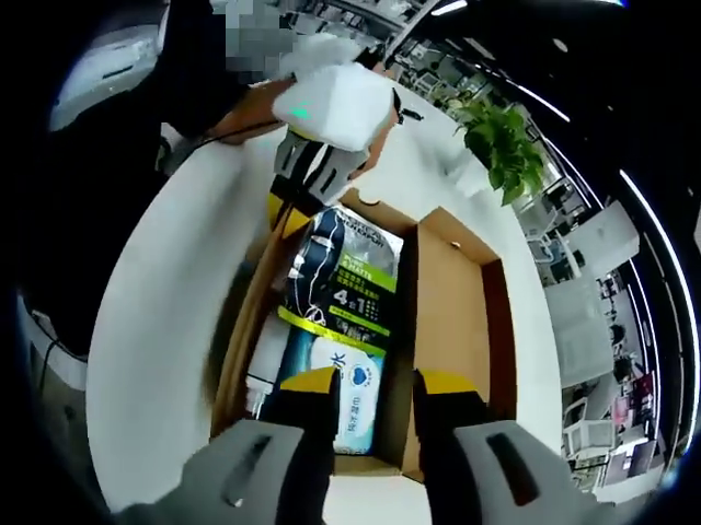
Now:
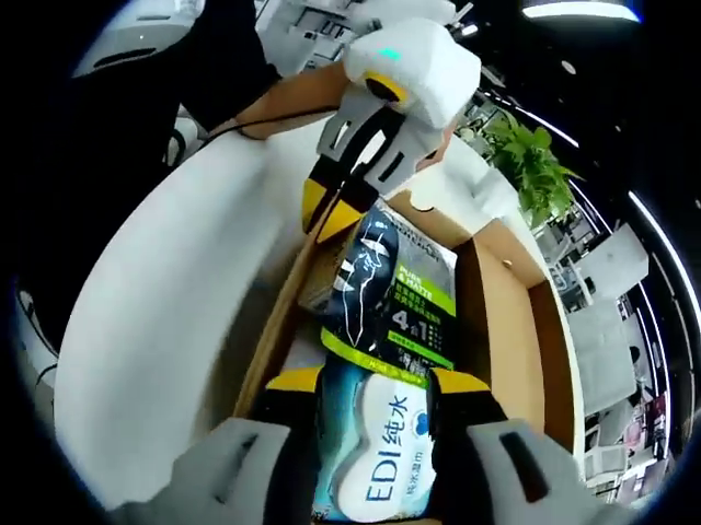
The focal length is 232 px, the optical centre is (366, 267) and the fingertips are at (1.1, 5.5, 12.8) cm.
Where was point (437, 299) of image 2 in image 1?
[377, 279]
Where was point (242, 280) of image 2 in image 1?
[230, 265]
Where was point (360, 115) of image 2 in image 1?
[302, 140]
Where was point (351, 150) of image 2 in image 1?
[298, 168]
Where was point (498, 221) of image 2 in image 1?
[444, 208]
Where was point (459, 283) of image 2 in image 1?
[403, 264]
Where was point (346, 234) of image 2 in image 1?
[303, 231]
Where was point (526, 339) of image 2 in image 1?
[469, 313]
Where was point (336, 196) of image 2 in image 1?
[290, 205]
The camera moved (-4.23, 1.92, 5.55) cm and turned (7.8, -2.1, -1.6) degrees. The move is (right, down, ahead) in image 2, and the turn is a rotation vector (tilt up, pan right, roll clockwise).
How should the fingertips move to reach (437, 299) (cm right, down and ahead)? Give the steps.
Same point in image 1: (377, 279)
Lens distortion: small
Corrected for the turn = (377, 279) rotated by (-7.8, 2.1, 1.6) degrees = (385, 312)
Shift in x = 385 - 437 = -52 px
Pixels from centre = 385 - 366 = 19 px
Depth = (focal length · move right - pixels from centre · move ahead) / shift = (232 · (-4.23) - 19 · 5.55) / (-52) = (-981.36 - 105.45) / (-52) = -1086.81 / (-52) = 20.9 cm
Right of the camera ≈ 6.7 cm
Down from the camera ≈ 3.1 cm
From the fingertips = (right, down, depth) - fingertips = (6.7, 3.1, 20.9) - (1.1, 5.5, 12.8) = (5.6, -2.4, 8.1) cm
Between the fingers? no
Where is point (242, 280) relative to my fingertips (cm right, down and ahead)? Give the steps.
Same point in image 1: (230, 265)
Lens distortion: too large to triangulate
Depth ≈ 18.6 cm
Right of the camera ≈ -11.1 cm
Down from the camera ≈ 1.2 cm
From the fingertips = (right, down, depth) - fingertips = (-11.1, 1.2, 18.6) - (1.1, 5.5, 12.8) = (-12.2, -4.3, 5.8) cm
Between the fingers? no
